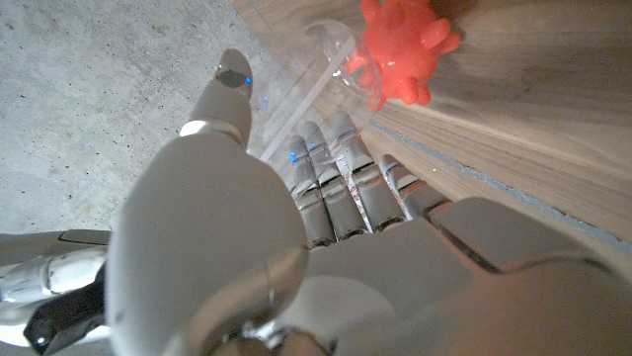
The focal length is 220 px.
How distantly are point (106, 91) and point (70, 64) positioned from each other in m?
0.079

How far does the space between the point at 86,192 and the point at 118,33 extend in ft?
1.466

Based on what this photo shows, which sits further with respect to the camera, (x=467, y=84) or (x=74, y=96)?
(x=74, y=96)

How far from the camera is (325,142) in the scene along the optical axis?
0.129 meters

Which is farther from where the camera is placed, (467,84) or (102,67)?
(102,67)

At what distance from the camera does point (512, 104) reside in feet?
0.465

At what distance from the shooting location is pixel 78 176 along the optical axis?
2.155 feet

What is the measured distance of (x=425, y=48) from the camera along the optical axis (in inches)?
4.62

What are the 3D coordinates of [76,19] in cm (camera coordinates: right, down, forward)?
(-55.8, -35.9, 52.3)

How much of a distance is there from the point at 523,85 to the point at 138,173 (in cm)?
89.7

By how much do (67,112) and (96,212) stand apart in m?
0.296

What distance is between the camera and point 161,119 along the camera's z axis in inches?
26.28

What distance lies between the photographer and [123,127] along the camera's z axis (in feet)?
2.110

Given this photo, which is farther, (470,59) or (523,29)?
(470,59)

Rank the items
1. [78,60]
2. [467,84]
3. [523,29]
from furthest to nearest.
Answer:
[78,60]
[467,84]
[523,29]

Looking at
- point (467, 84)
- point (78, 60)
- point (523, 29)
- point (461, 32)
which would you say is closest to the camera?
point (523, 29)

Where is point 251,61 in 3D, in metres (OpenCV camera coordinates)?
(-0.187, -0.350, 0.687)

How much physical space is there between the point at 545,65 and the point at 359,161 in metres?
0.101

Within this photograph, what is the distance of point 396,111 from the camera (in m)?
0.281

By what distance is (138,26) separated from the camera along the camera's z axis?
564 millimetres

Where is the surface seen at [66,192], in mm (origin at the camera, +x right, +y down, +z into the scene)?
(-738, 23, 664)

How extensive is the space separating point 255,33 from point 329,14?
0.491 meters

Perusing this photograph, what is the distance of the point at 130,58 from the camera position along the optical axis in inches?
23.04
